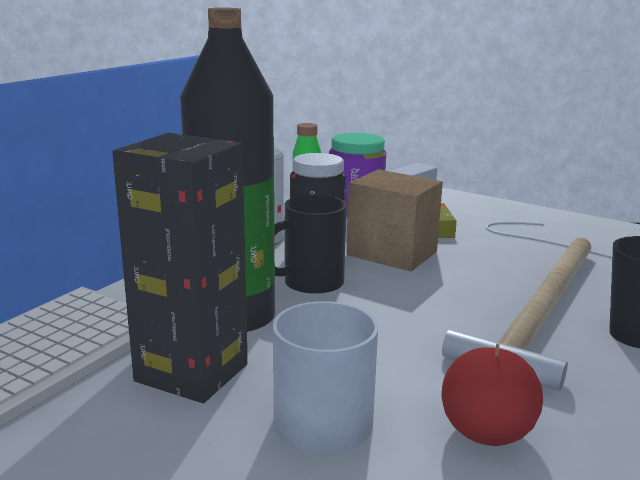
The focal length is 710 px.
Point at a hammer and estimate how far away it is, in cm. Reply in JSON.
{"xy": [530, 321], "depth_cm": 70.7}
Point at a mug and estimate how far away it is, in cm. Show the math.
Location: (324, 380)
Opposite edges: (325, 301), (325, 453)
Span in the image = 453 - 301 = 152 px
Real span ≈ 12.1 cm
Distance from the camera = focal length × real span / span in the image = 710 × 12.1 / 152 = 56.5 cm
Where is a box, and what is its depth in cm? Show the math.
Location: (393, 218)
Opposite edges: (388, 265), (396, 173)
Span in the image = √((396 - 388)² + (265 - 173)²) = 92 px
Real span ≈ 12.0 cm
Distance from the camera = focal length × real span / span in the image = 710 × 12.0 / 92 = 92.6 cm
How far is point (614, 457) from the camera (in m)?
0.552
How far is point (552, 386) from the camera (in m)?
0.630
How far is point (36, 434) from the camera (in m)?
0.566
